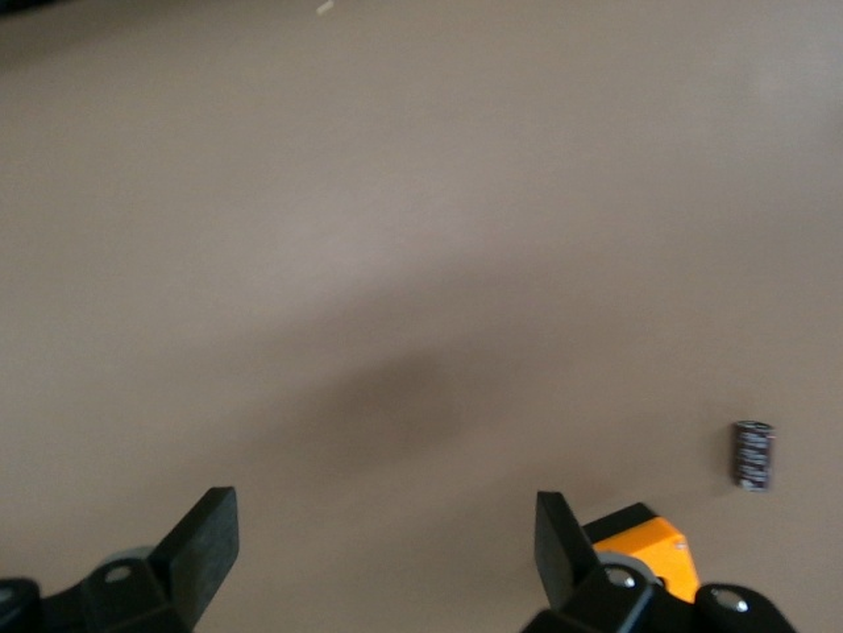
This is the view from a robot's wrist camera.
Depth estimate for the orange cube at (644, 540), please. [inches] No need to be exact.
18
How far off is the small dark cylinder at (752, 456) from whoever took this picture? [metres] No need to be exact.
0.48
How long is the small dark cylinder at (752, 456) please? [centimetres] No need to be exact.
7
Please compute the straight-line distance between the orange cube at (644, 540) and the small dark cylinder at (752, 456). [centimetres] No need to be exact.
14
